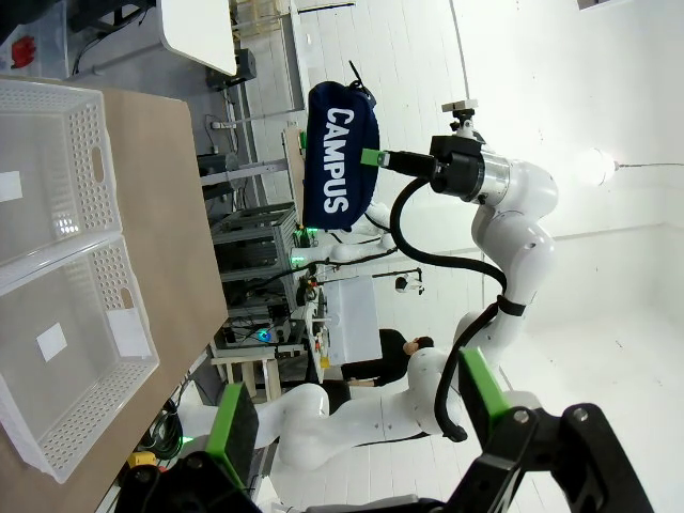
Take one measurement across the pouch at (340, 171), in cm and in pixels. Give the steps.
Physical size: about 20.1 cm
Edges: (338, 229), (345, 85)
Size in the image = sqrt((345 - 338)^2 + (229 - 85)^2) = 144 px
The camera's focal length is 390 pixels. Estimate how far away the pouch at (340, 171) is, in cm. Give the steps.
Distance = focal length * physical size / size in the image = 390 * 20.1 / 144 = 54.4 cm
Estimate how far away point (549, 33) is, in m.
3.425
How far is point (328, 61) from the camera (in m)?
3.901
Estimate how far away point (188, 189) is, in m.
0.879
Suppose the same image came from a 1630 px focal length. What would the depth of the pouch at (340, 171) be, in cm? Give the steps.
Distance = focal length * physical size / size in the image = 1630 * 20.1 / 144 = 227.5 cm
